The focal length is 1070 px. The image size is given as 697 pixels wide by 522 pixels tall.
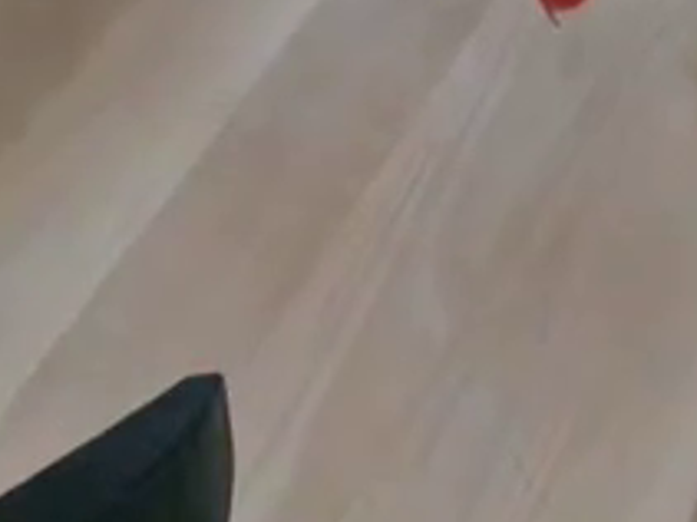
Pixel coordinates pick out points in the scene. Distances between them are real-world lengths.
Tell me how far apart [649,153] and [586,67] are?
0.122 ft

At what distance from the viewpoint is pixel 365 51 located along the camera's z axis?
1.155 ft

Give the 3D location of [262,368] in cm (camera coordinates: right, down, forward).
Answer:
(-2.4, 3.1, 31.2)

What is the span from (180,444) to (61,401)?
21.8cm

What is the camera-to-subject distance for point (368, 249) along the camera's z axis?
0.331 metres

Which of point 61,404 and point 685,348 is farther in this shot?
point 685,348

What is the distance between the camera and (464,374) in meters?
0.325

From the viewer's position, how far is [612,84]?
0.371 metres

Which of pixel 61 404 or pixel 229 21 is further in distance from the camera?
pixel 229 21

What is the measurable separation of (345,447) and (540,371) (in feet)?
0.218

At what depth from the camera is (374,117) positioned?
0.346 metres

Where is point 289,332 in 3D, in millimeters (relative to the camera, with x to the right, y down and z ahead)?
(-17, 21, 317)

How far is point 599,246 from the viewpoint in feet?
1.146

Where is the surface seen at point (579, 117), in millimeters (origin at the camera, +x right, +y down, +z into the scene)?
(80, -49, 363)

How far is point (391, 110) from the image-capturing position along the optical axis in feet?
1.141

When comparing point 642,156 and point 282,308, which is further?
point 642,156

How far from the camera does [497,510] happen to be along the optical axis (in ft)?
1.032

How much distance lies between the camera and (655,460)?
0.330 metres

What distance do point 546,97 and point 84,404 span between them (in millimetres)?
181

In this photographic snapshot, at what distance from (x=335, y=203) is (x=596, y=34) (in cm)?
11.9
